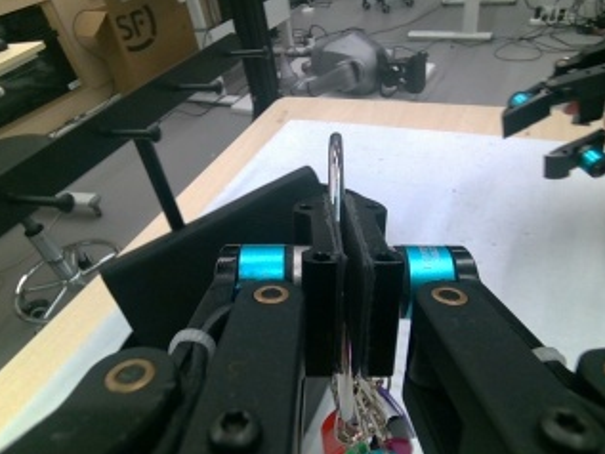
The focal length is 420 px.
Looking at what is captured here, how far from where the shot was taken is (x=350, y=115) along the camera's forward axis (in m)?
0.643

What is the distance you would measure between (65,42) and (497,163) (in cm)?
265.0

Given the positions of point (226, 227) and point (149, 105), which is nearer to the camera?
point (149, 105)

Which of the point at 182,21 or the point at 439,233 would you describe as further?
the point at 182,21

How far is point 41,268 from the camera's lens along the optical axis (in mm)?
1417

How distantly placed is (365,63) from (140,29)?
1.305m

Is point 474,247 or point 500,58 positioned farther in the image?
point 500,58

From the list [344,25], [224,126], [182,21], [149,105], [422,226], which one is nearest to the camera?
[149,105]

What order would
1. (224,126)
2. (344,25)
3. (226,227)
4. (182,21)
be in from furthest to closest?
(344,25) > (182,21) > (224,126) > (226,227)

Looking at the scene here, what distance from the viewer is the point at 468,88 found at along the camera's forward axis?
203.8 centimetres

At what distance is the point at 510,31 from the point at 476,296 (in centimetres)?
292.9

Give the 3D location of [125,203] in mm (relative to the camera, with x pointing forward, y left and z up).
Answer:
(1723, 741, 100)

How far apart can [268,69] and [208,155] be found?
723 millimetres

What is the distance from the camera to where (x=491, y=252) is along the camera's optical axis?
0.369 meters

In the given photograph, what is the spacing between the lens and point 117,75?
252.1 cm

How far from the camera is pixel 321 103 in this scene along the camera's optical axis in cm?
68.8

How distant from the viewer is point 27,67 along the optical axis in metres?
2.298

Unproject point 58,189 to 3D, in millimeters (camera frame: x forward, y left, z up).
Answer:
(219, 130, 20)

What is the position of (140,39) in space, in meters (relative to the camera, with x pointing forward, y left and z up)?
(2.311, 0.911, 1.057)

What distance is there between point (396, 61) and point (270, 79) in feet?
2.708

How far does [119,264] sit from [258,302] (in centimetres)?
26.1

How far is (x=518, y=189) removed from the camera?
42.6 centimetres

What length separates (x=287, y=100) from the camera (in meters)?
0.715
